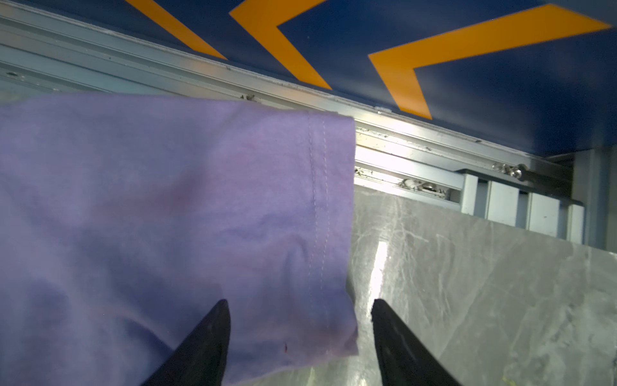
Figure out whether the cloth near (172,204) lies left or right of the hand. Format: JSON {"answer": "left"}
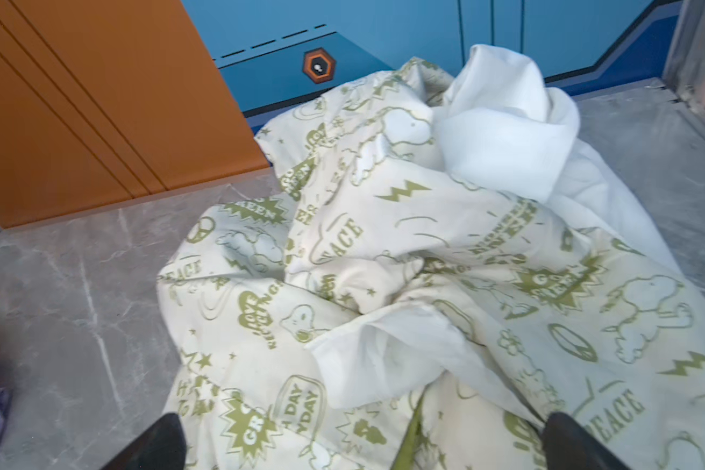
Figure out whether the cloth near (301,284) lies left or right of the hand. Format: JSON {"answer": "left"}
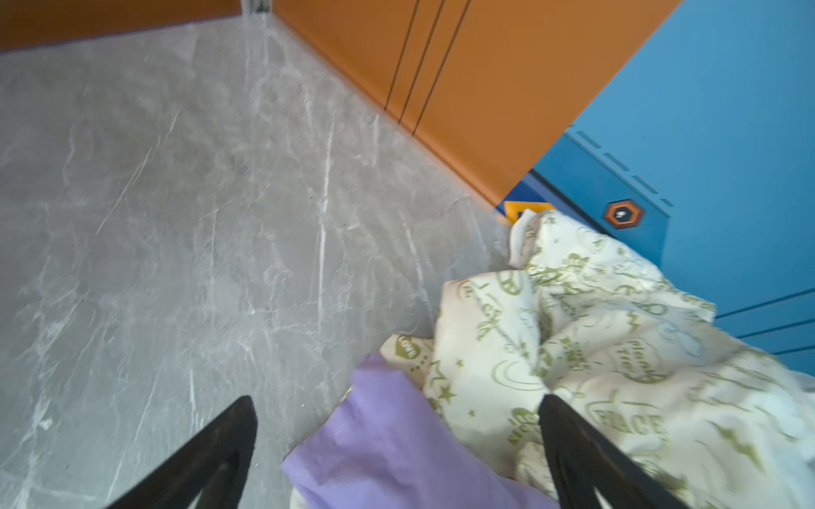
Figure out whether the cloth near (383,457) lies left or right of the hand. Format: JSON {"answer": "left"}
